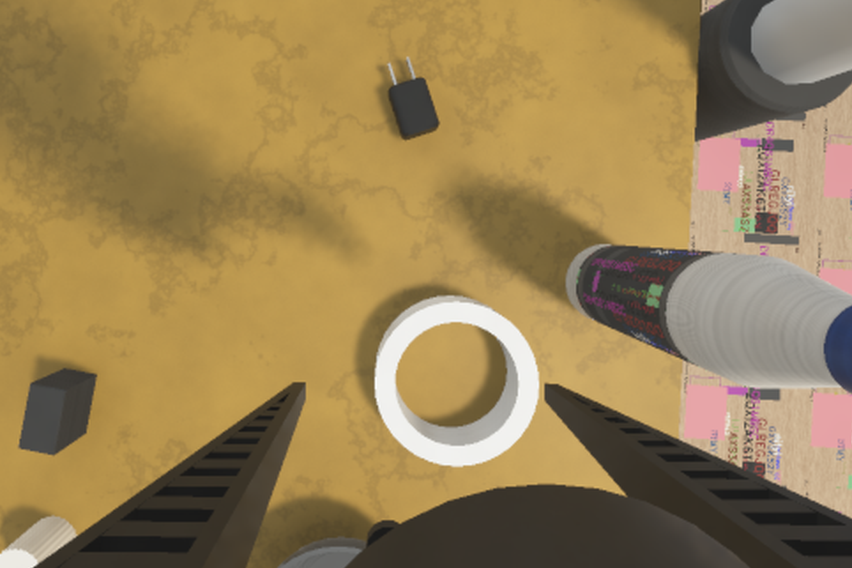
<question>How far sideways must you move the gripper to be aligned with the cap @ [29, 551]? Answer in a sentence.</question>
<answer>Centering the tool tip on the cap @ [29, 551] calls for a sideways translation of 23.1 cm to the left.</answer>
<question>You're looking through the wrist camera. How would you move to aim straight at the block @ [57, 411]? Answer in a sentence.</question>
<answer>To aim the arm at the block @ [57, 411], jog it 21.3 cm to the left and 5.2 cm down.</answer>
<question>quick one: wrist camera frame, up or down for the fingers to point at the plug @ [412, 105]
Answer in a sentence.</question>
<answer>In the wrist camera frame, the gripper points at the plug @ [412, 105] by going up.</answer>
<question>How far does the arm still need to advance before the fingertips are even with the roll of tape @ [474, 434]? Answer in a sentence.</question>
<answer>Along the gripper's pointing direction, the roll of tape @ [474, 434] lies ahead of the fingertips by 11.5 cm.</answer>
